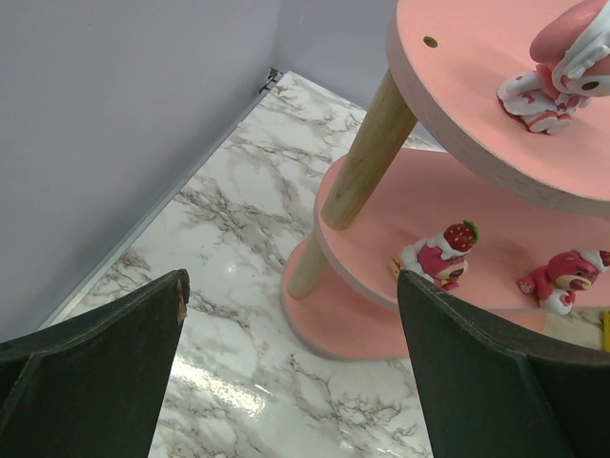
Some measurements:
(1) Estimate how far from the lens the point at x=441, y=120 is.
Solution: Roughly 0.169m.
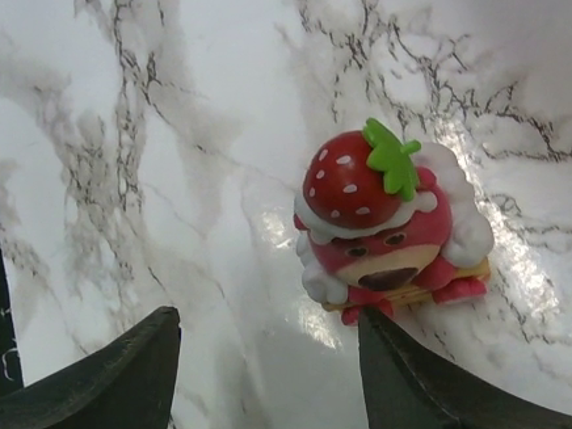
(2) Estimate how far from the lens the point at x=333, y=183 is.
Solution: Roughly 0.104m.
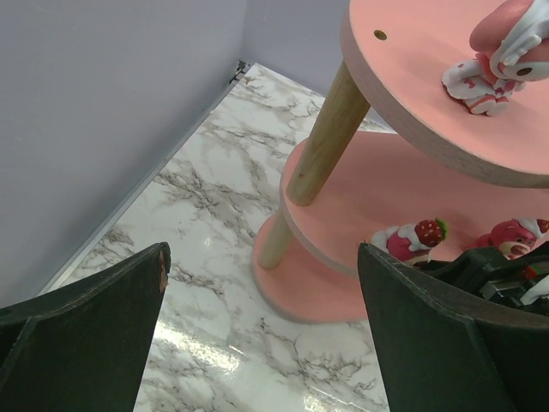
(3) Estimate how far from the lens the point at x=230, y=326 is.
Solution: Roughly 0.438m.
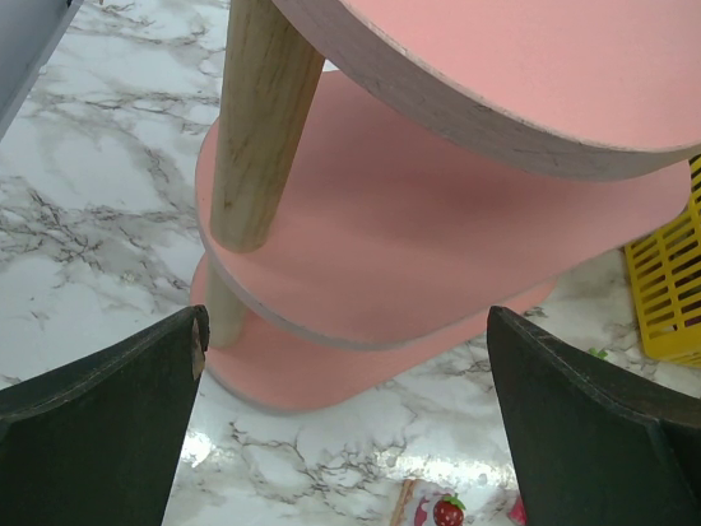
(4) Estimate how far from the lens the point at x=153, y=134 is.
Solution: Roughly 0.490m.
